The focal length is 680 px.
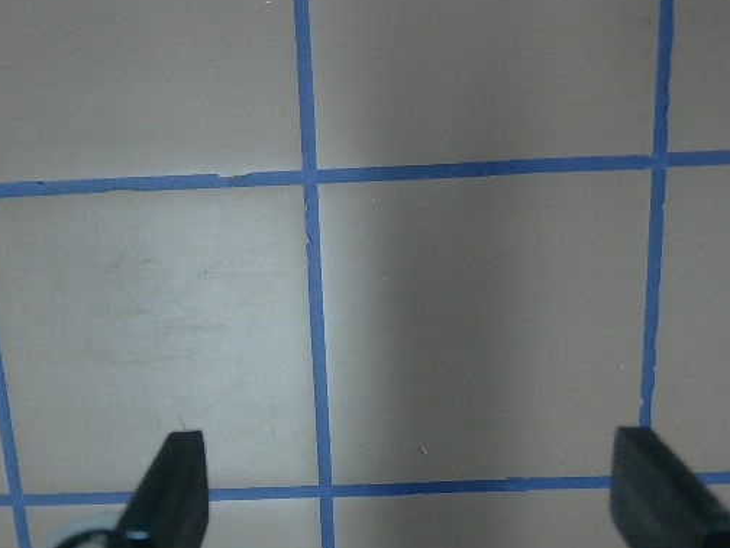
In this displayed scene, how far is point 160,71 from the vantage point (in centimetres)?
45.7

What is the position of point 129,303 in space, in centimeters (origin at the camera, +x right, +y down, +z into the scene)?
(-17.1, 2.2, 49.0)

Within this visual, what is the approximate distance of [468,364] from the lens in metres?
0.495

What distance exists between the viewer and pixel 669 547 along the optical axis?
0.117 metres

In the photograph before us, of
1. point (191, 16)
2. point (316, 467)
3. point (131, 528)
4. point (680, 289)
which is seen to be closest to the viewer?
point (131, 528)

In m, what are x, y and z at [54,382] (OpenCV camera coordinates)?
(-0.232, 0.081, 0.502)

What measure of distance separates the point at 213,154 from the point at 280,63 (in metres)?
0.077

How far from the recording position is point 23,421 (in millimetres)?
509

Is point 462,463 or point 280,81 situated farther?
point 462,463

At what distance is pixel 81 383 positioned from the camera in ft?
1.648

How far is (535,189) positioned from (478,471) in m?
0.215

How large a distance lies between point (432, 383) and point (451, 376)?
15 millimetres

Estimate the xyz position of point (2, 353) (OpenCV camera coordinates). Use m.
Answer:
(-0.269, 0.058, 0.498)

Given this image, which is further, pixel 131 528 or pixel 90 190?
pixel 90 190

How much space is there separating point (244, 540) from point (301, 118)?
0.324 metres

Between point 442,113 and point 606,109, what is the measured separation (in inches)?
4.32

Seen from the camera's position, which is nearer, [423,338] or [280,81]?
[280,81]

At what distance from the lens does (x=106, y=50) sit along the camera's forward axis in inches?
17.88

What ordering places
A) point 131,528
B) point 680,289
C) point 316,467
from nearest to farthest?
point 131,528
point 680,289
point 316,467

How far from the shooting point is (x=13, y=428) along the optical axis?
51.0 centimetres

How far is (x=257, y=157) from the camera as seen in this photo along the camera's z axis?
467mm

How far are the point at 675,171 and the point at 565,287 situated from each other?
0.107 meters

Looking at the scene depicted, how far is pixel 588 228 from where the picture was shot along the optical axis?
18.64 inches
